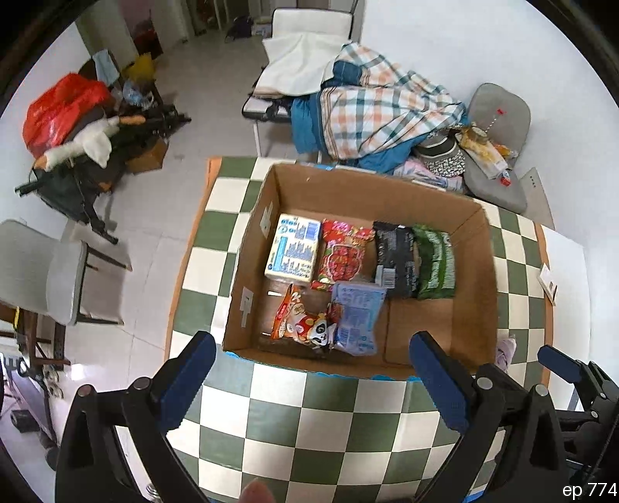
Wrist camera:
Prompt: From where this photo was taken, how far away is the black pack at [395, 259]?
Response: It's about 344 millimetres away.

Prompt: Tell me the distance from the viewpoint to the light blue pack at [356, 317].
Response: Estimated at 282 millimetres.

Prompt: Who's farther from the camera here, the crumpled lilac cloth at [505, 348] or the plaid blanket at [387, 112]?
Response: The farther one is the plaid blanket.

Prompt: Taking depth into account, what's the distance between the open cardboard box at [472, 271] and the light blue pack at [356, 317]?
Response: It comes to 201 millimetres.

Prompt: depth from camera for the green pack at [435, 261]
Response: 318 millimetres.

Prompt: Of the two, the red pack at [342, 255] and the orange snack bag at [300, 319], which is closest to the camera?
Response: Closer: the orange snack bag

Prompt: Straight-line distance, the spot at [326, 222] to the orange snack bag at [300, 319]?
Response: It comes to 152 millimetres.

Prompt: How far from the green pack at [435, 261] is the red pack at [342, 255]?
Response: Approximately 141 millimetres.

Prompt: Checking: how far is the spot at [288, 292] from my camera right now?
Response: Close to 300 millimetres.

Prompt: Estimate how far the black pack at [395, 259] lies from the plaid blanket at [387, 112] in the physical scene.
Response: Around 675 millimetres, point to point.

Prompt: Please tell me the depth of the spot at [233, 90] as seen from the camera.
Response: Roughly 1533 millimetres from the viewpoint.

